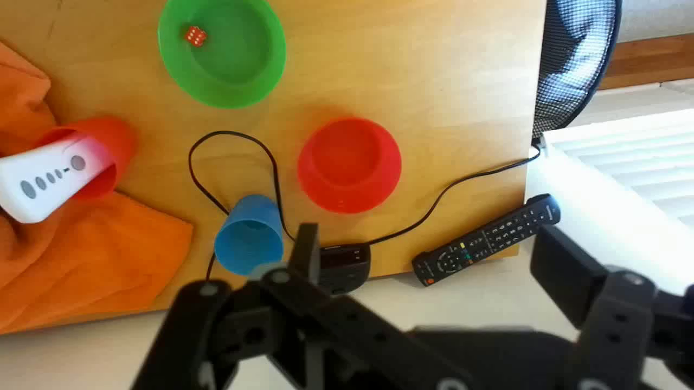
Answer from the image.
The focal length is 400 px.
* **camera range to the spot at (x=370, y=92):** 18.2 in
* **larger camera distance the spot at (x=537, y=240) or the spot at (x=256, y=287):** the spot at (x=537, y=240)
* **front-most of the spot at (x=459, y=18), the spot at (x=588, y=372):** the spot at (x=588, y=372)
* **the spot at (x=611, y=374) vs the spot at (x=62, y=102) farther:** the spot at (x=62, y=102)
